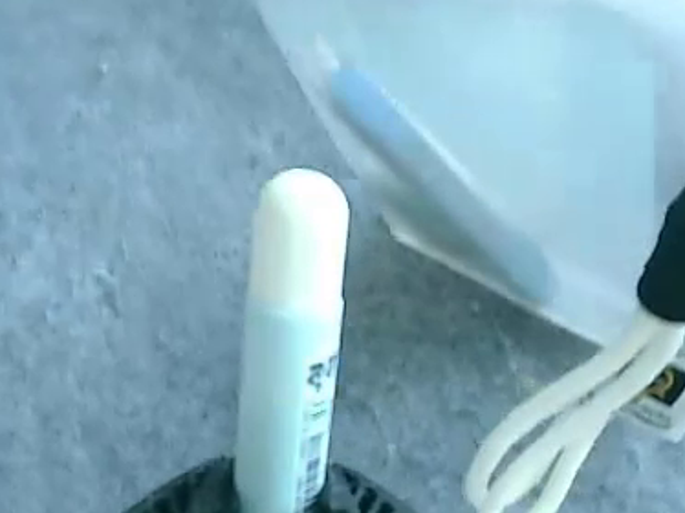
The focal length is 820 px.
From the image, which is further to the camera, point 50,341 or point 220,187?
point 220,187

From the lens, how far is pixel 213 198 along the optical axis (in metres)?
0.35

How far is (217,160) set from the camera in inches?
14.19

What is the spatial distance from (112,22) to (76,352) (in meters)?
0.18

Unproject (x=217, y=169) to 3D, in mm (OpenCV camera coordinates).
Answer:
(-54, -37, 358)

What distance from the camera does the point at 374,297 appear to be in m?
0.32

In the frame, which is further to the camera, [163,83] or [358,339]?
[163,83]

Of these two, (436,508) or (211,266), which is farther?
(211,266)

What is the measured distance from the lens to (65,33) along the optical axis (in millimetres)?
401

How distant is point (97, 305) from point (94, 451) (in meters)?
0.06

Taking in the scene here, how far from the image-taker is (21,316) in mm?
314

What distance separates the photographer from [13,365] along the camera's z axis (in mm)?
301

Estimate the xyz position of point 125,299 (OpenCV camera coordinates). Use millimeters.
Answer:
(-84, 17, 319)

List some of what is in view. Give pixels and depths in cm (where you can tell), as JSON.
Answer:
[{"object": "looped white cord", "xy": [559, 425]}, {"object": "round pen", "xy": [293, 308], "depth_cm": 10.1}]

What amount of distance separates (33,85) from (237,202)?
0.12 m

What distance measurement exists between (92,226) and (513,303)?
0.566 ft

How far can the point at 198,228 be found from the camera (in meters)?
0.34

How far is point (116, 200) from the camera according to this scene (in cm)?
34.6
